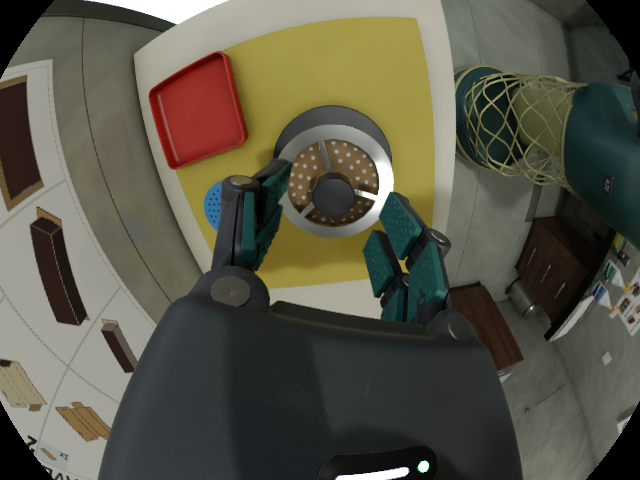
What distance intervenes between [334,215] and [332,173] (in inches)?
1.28

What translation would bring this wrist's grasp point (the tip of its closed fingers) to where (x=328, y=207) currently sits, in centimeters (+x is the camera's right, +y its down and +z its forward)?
(0.0, -1.3, 3.3)

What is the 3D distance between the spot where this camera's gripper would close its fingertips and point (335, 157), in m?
0.074

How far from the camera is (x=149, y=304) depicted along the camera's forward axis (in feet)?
0.774

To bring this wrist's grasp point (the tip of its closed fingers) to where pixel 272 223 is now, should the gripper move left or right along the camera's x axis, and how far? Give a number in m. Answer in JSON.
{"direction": "left", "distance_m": 0.034}

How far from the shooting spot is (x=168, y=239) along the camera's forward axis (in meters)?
0.296

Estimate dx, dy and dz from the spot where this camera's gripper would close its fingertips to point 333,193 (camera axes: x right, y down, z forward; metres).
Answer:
(0.003, -0.023, 0.026)

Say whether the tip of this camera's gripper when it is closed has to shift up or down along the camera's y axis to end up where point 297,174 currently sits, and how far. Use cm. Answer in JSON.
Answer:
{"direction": "up", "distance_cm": 4.6}

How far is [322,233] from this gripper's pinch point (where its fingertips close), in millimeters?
80

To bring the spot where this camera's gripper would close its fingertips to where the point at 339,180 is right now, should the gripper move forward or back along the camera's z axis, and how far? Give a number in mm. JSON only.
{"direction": "forward", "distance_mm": 21}

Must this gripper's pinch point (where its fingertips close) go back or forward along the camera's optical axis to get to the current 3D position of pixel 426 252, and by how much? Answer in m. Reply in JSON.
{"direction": "back", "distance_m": 0.045}

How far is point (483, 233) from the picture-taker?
48.74 inches

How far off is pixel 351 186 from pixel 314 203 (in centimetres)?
3.0

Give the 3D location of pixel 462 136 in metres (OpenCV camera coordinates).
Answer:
(0.657, -0.478, 0.764)

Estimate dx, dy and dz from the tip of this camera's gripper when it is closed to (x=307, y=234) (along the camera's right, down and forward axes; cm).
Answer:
(-2.5, 0.3, 18.1)

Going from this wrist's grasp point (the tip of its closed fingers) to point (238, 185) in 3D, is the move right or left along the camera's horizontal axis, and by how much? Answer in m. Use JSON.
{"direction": "left", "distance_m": 0.038}

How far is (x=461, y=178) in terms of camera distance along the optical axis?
1048 millimetres

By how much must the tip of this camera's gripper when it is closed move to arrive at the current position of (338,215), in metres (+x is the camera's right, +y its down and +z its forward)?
(0.007, -0.008, 0.036)

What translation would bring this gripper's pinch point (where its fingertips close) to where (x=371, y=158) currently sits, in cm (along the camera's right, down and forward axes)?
(3.7, -5.8, 4.3)

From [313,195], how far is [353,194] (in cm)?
2.9
